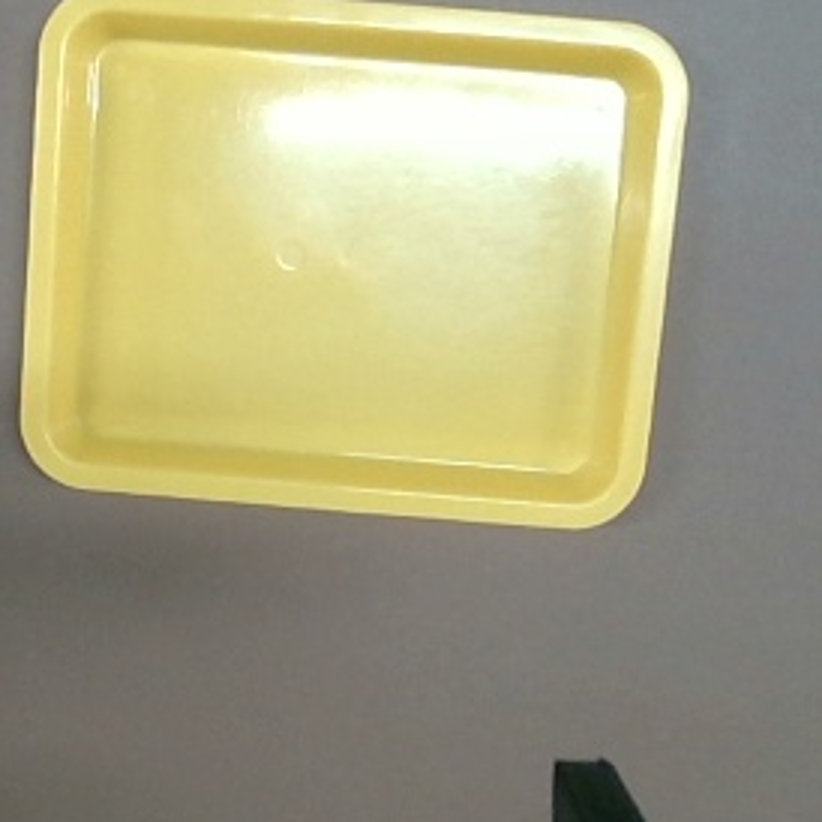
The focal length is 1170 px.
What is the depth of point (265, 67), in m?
0.62
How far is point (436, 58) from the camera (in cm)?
61.1
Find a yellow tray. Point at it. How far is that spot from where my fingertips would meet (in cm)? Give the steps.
Where the fingertips would meet: at (212, 784), depth: about 16.4 cm
Yellow tray: at (352, 238), depth: about 62.8 cm
Forward = object depth - fingertip depth = 62.8 - 16.4 = 46.4 cm
Right of the fingertips: about 4.5 cm
Down from the fingertips: about -12.6 cm
Total distance = sqrt(forward^2 + right^2 + down^2) = sqrt(46.4^2 + 4.5^2 + (-12.6)^2) = 48.3 cm
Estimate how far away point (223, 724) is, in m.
0.66
